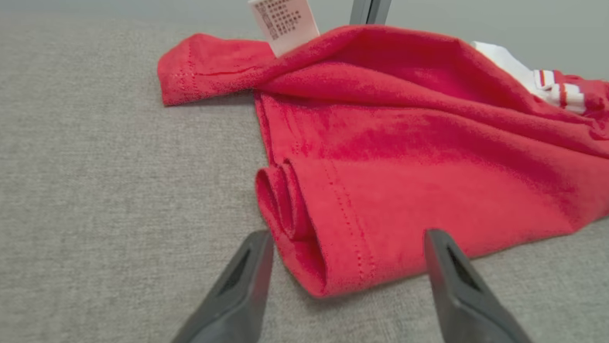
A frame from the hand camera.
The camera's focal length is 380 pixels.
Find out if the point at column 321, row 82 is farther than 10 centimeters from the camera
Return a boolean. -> True
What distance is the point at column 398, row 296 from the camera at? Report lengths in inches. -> 5.2 inches
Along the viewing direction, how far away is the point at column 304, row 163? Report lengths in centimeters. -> 14.1 centimeters
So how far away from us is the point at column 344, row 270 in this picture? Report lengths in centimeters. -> 11.4 centimeters
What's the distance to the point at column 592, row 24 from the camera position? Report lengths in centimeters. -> 66.5 centimeters
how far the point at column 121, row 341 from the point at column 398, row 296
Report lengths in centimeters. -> 8.7 centimeters
